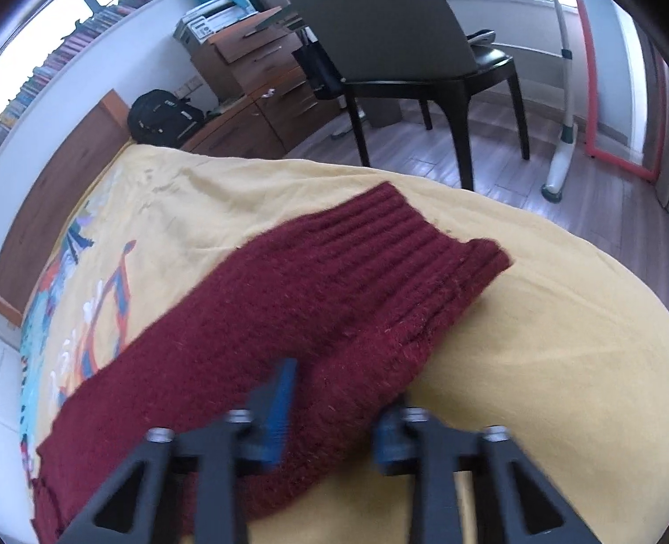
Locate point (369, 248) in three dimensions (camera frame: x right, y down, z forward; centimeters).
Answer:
(1.7, -1.2, 13.5)

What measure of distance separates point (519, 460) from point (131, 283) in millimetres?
351

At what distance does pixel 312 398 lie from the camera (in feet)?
0.31

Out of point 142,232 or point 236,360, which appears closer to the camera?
point 236,360

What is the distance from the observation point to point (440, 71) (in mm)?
450

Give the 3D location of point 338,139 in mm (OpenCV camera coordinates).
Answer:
(25, -700, 1321)

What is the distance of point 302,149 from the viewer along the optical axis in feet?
4.64

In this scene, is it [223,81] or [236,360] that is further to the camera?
[223,81]

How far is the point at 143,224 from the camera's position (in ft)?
1.22

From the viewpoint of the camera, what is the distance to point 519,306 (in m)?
0.10

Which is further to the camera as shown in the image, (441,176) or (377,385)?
(441,176)

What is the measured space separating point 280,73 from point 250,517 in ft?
5.44

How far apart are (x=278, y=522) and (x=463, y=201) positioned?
0.20 metres

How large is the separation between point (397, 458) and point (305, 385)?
0.05 meters

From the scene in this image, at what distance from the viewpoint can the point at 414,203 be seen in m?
0.16

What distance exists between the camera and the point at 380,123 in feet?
4.16

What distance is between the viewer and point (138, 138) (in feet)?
3.31
